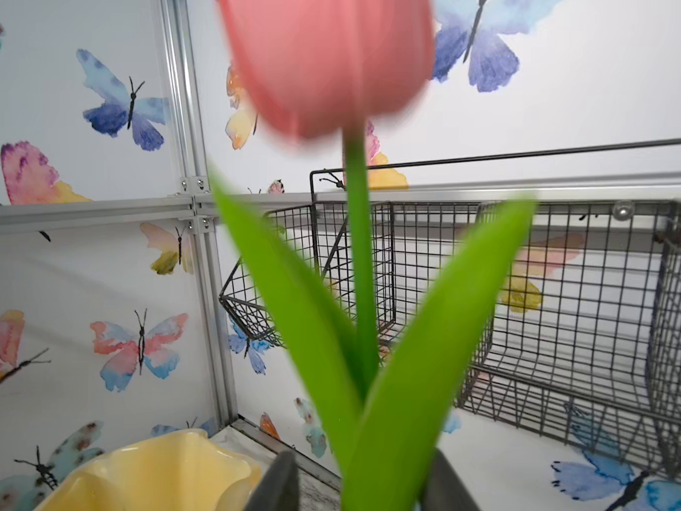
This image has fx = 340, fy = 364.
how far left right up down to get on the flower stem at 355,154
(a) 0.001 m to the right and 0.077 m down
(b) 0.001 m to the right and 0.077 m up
b

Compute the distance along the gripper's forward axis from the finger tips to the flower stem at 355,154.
0.019 m

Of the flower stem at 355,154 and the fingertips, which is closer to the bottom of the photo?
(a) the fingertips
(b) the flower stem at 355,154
a

